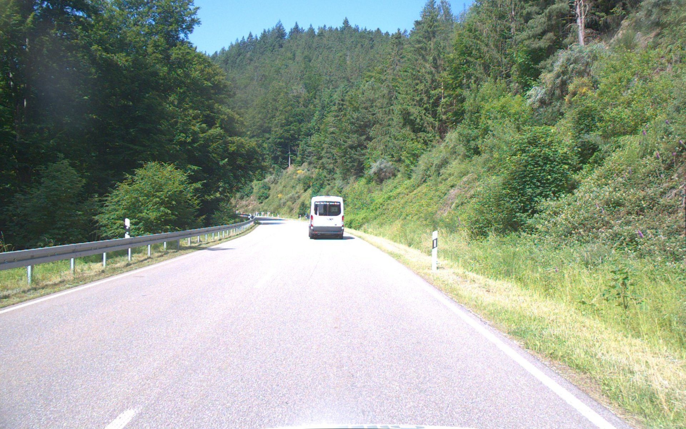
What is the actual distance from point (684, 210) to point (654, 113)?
21.6 ft

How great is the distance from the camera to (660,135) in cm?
1683

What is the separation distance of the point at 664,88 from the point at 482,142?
19613mm

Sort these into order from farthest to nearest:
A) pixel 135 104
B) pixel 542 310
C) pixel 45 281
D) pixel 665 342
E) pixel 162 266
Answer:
pixel 135 104 → pixel 162 266 → pixel 45 281 → pixel 542 310 → pixel 665 342

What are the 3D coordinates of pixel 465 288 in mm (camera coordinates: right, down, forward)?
(2376, 1499, 11711)

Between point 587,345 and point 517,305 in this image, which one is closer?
point 587,345

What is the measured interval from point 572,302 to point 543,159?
1100 centimetres

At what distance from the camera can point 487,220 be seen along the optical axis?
75.7 feet

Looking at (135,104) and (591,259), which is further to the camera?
(135,104)

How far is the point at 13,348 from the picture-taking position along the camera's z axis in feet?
21.7

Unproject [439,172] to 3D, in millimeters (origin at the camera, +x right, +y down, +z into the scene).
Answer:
(8047, -3232, 51244)

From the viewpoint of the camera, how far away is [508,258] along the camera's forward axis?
15.3m

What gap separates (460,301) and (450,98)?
160ft

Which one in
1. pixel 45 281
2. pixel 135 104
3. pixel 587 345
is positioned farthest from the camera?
pixel 135 104

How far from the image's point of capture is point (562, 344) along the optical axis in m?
6.71

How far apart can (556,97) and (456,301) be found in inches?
1274

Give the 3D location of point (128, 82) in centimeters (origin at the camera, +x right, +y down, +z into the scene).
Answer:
(-2065, -1152, 5414)

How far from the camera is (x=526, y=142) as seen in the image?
69.3 ft

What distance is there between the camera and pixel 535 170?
795 inches

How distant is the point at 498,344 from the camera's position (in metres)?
6.86

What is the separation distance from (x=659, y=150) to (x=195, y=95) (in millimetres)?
56604

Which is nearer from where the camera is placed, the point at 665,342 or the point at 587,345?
the point at 587,345

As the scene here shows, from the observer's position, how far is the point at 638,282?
34.2 feet
